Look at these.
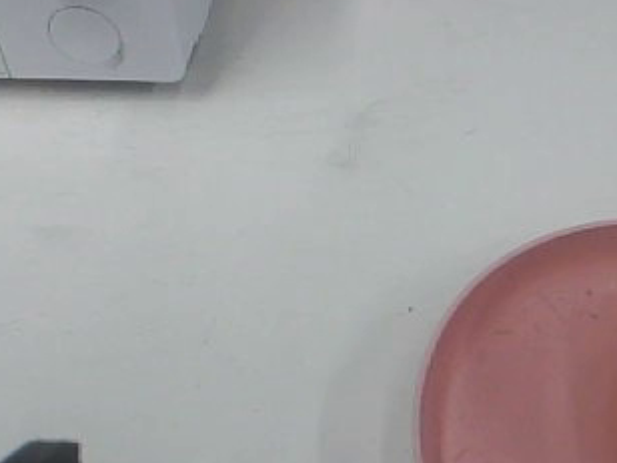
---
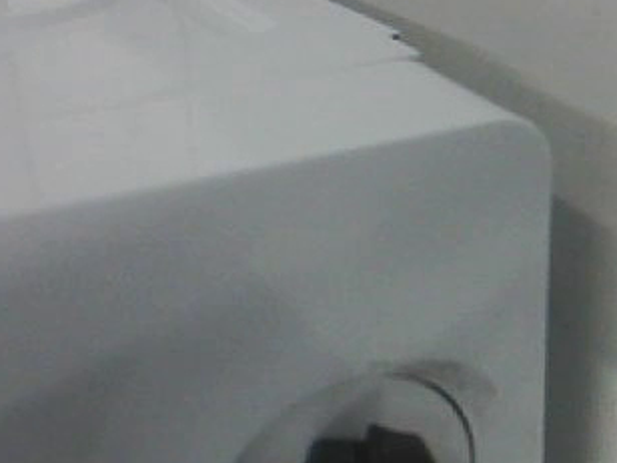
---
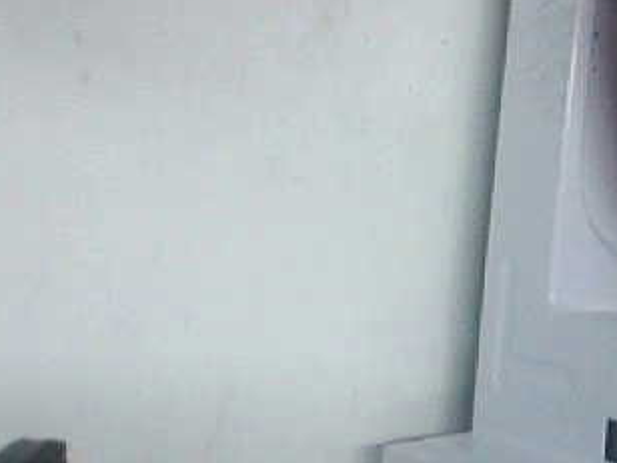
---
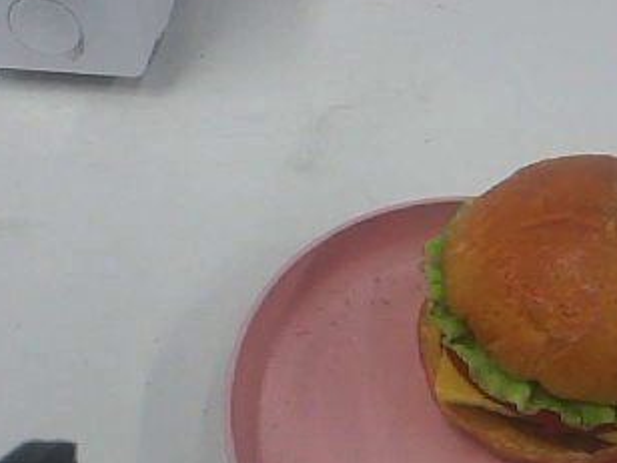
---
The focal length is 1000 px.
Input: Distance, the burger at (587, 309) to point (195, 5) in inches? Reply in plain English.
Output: They're about 14.2 inches apart.
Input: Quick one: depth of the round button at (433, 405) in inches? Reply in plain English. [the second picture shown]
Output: Somewhere near 5.1 inches.
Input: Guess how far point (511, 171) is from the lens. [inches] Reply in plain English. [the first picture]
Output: It's about 19.6 inches away.
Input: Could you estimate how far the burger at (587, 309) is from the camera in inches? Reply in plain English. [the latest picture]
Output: 12.8 inches.
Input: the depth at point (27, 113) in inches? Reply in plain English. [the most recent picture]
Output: 21.2 inches.
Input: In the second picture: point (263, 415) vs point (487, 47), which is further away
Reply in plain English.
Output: point (487, 47)
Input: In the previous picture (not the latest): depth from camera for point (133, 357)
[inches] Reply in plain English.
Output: I'd say 10.9 inches.
